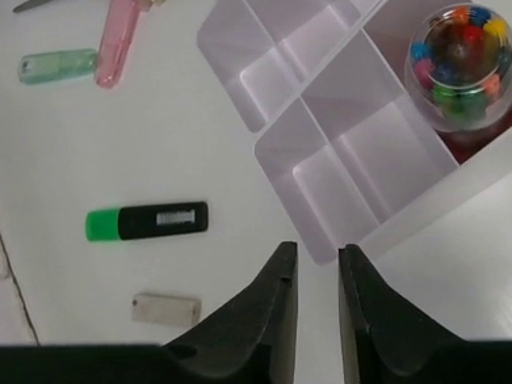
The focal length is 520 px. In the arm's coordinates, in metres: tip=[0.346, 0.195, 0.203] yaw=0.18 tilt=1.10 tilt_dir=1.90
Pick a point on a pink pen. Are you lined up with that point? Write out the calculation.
Pink pen: at (124, 13)
Where the gripper would land, going straight down: (412, 275)
Gap right in the picture: about -0.244 m
Gap up in the picture: about 0.232 m
Picture right, in the arm's axes = (cos(yaw), sin(yaw)) = (cos(0.18), sin(0.18)) = (0.984, 0.179)
Picture up, in the arm's axes = (-sin(yaw), cos(yaw)) = (-0.179, 0.984)
Move = gap right * picture right + gap up * picture up = -0.244 * (0.984, 0.179) + 0.232 * (-0.179, 0.984) = (-0.282, 0.185) m
New position = tip + move = (0.346, 0.195) + (-0.282, 0.185) = (0.064, 0.380) m
Distance to move = sqrt((-0.282)^2 + 0.185^2) = 0.337 m
Lined up (within 0.02 m)? 0.337 >= 0.02, so no
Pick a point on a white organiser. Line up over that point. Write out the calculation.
White organiser: at (305, 39)
Where the gripper would land, going straight down: (412, 275)
Gap right in the picture: about -0.077 m
Gap up in the picture: about 0.186 m
Picture right, in the arm's axes = (cos(yaw), sin(yaw)) = (cos(0.18), sin(0.18)) = (0.984, 0.179)
Picture up, in the arm's axes = (-sin(yaw), cos(yaw)) = (-0.179, 0.984)
Move = gap right * picture right + gap up * picture up = -0.077 * (0.984, 0.179) + 0.186 * (-0.179, 0.984) = (-0.109, 0.169) m
New position = tip + move = (0.346, 0.195) + (-0.109, 0.169) = (0.237, 0.364) m
Distance to move = sqrt((-0.109)^2 + 0.169^2) = 0.201 m
Lined up before the move (within 0.02 m)? 0.201 >= 0.02, so no
